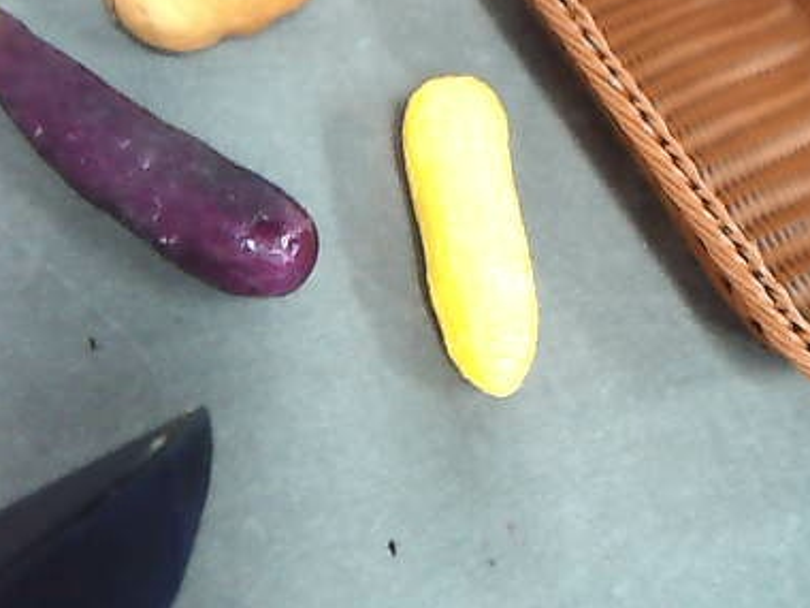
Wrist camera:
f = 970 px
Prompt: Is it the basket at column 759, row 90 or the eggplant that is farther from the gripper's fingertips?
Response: basket

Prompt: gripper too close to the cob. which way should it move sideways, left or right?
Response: right

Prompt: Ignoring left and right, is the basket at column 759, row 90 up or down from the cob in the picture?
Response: up

